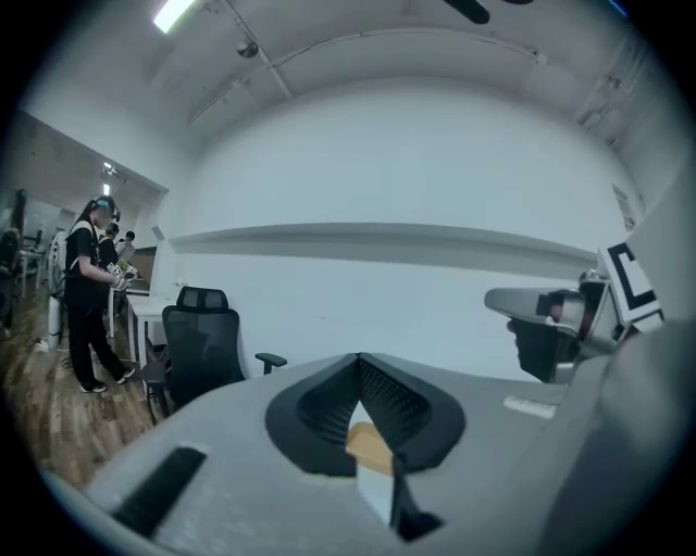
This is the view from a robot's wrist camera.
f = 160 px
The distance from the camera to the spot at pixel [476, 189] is 646 millimetres.
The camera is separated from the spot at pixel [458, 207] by 663 millimetres.
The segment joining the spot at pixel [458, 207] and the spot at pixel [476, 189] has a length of 168 millimetres.
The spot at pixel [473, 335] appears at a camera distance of 711 millimetres.
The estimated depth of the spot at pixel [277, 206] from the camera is 921 millimetres.
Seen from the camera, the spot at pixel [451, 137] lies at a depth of 705 millimetres.
